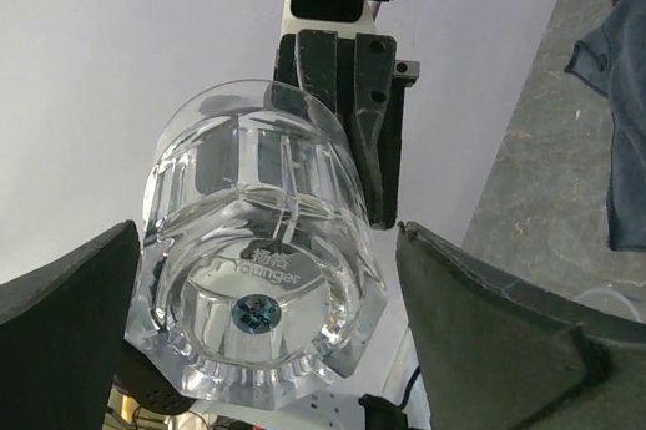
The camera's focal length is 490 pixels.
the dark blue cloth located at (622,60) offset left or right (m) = right 0.306
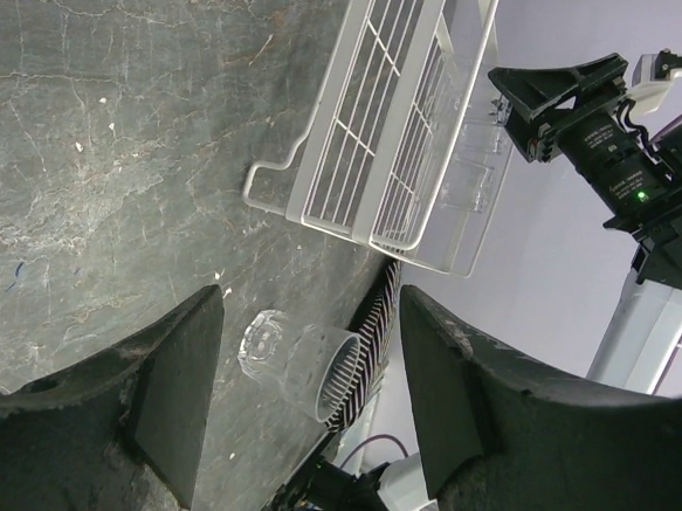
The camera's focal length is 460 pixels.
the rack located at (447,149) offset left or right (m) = right 0.088
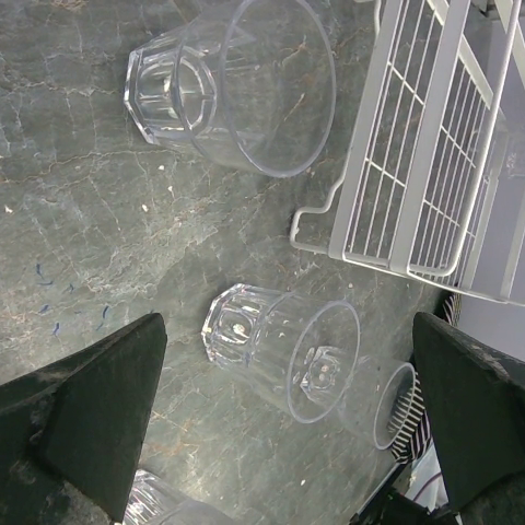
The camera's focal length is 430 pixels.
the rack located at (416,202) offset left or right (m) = right 0.090
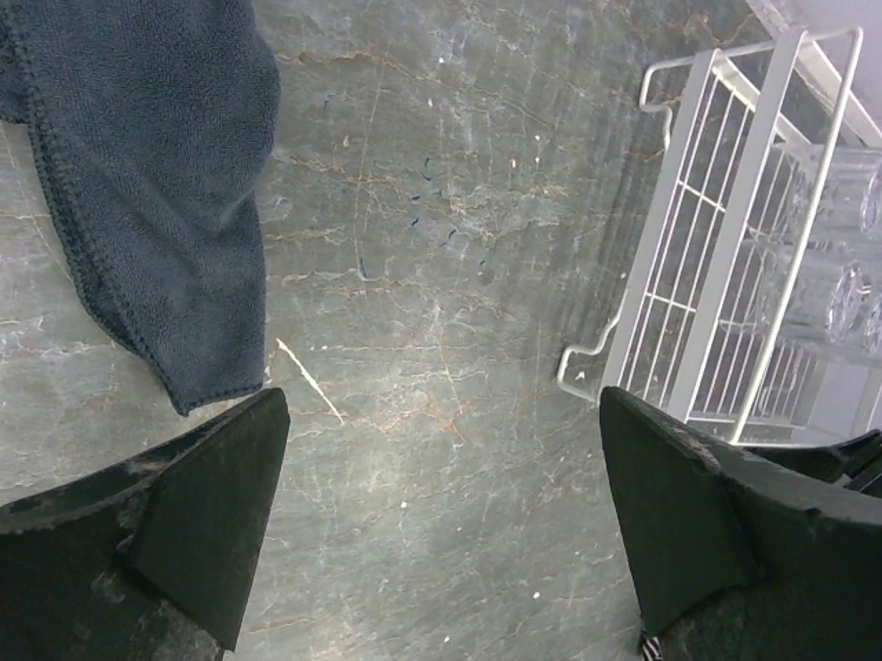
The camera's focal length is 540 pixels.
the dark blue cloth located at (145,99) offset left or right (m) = left 0.113
